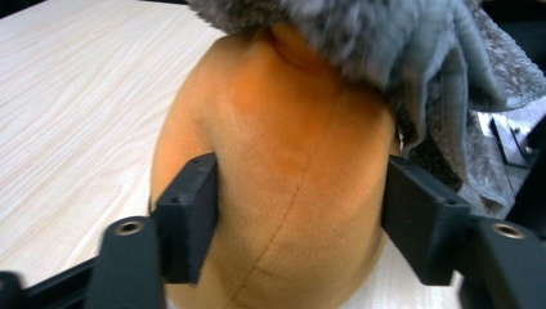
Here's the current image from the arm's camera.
1. The smooth orange plush toy near 283,174 is how far from the camera?
roughly 80 mm
2. At what distance from the camera does the point at 209,116 appear?
roughly 92 mm
3. What is the true 3D distance from the smooth orange plush toy near 283,174 to the point at 202,146?
roughly 32 mm
4. Along the viewing direction, how far away is the point at 88,241?
roughly 171 mm
